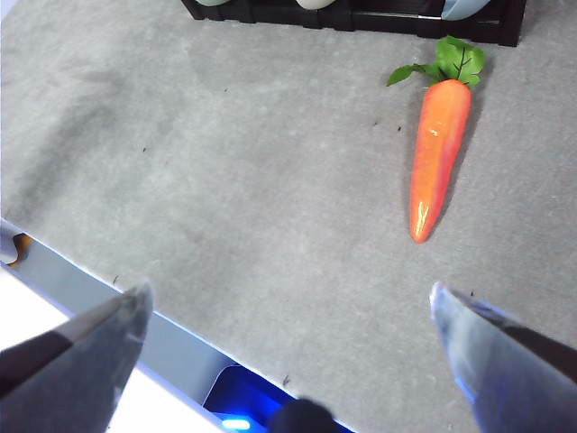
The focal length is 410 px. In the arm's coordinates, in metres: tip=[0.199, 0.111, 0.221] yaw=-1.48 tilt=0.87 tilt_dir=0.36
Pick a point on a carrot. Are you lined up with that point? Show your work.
Carrot: pixel (453, 72)
Spot straight below the gripper: (375, 366)
Offset right in the picture: about 0.091 m
Offset up in the picture: about 0.236 m
Picture right, in the arm's axes = (cos(yaw), sin(yaw)) = (cos(-1.48), sin(-1.48)) = (0.091, -0.996)
Picture up, in the arm's axes = (-sin(yaw), cos(yaw)) = (0.996, 0.091)
Move = offset right * picture right + offset up * picture up = 0.091 * (0.091, -0.996) + 0.236 * (0.996, 0.091) = (0.243, -0.069) m
Goal = tip + move = (0.199, 0.111) + (0.243, -0.069) = (0.442, 0.042) m
Distance to move = sqrt(0.243^2 + (-0.069)^2) = 0.253 m
Lined up (within 0.02 m)? 0.253 >= 0.02, so no
